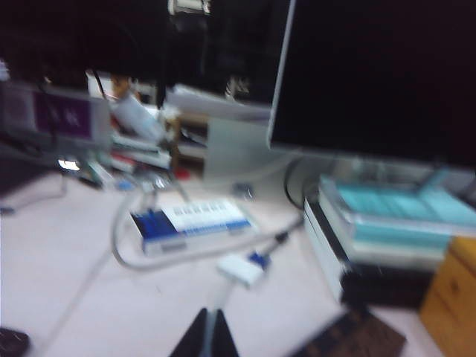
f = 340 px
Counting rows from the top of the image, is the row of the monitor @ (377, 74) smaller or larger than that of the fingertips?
Smaller
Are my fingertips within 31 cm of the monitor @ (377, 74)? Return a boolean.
False
